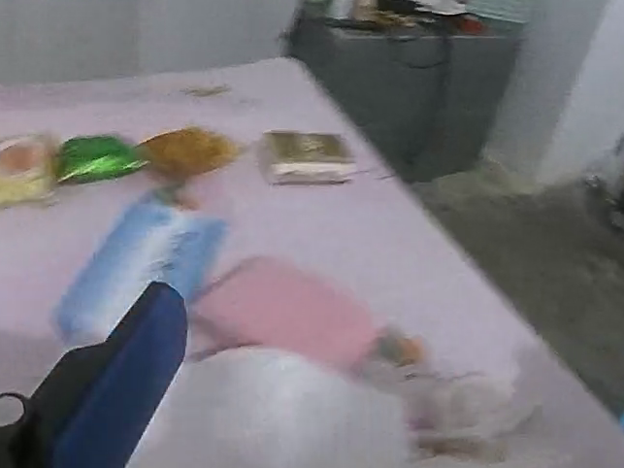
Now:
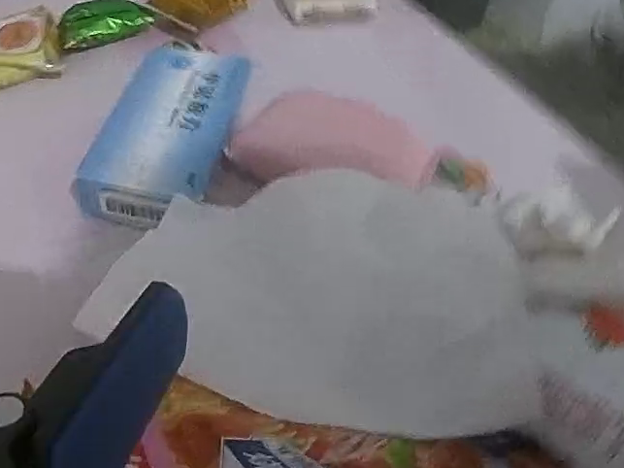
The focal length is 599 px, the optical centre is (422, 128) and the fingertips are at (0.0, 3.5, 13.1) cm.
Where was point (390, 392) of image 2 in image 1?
out of view
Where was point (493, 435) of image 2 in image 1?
out of view
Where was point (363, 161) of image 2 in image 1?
[309, 334]
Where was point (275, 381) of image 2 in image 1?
out of view
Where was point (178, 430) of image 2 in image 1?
out of view
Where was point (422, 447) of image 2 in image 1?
out of view
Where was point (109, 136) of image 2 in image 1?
[89, 278]
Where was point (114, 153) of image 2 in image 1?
[91, 297]
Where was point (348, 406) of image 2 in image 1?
out of view
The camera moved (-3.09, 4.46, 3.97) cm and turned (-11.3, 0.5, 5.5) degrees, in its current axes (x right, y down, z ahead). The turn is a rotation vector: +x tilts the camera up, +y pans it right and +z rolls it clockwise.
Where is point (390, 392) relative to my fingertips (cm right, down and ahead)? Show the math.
Match in image 1: out of view, so can't triangulate
Estimated depth ≈ 19.7 cm
Right of the camera ≈ -1.1 cm
Down from the camera ≈ 9.3 cm
From the fingertips = (right, down, depth) - fingertips = (-1.1, 9.3, 19.7) - (0.0, 3.5, 13.1) = (-1.1, 5.8, 6.6) cm
Between the fingers? no
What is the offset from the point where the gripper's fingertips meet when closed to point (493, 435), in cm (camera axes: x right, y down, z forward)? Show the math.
Match in image 1: out of view, so can't triangulate
Estimated depth ≈ 20.8 cm
Right of the camera ≈ 2.7 cm
Down from the camera ≈ 11.8 cm
From the fingertips = (right, down, depth) - fingertips = (2.7, 11.8, 20.8) - (0.0, 3.5, 13.1) = (2.7, 8.3, 7.7) cm
Between the fingers? no
